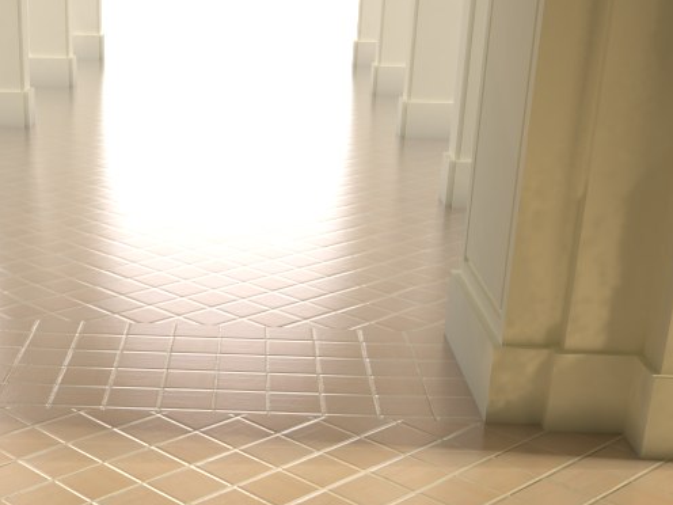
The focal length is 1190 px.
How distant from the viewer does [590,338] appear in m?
6.28

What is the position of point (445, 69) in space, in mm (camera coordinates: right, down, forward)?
(1286, -2163, 15049)

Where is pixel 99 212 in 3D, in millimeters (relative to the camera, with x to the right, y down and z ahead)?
(-2121, -364, 10652)

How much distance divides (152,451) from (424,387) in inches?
70.5

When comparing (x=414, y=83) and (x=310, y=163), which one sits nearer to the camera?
(x=310, y=163)

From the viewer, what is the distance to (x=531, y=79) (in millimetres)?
6098

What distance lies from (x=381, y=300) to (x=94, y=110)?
29.3 ft

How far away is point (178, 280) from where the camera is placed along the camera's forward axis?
871 cm

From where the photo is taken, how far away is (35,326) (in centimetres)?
753

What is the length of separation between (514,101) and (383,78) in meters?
12.6

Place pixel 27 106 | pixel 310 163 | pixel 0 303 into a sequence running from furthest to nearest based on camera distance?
pixel 27 106 > pixel 310 163 > pixel 0 303

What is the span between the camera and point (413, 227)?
10.6 m

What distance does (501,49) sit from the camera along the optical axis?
6.85 m

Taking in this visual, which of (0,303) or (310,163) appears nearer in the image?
(0,303)

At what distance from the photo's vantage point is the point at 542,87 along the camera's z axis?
19.8 ft

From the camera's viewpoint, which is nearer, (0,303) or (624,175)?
(624,175)

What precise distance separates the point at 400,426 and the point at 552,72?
1.90 meters

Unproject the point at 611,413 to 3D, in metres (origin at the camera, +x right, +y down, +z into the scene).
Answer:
(1.43, 0.85, 6.36)

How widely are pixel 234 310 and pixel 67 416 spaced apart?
212cm

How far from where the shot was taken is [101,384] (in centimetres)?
661

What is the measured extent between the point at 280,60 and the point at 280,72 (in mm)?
1903

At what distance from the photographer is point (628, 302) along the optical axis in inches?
246

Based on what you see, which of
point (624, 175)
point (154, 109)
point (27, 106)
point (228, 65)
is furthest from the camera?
point (228, 65)
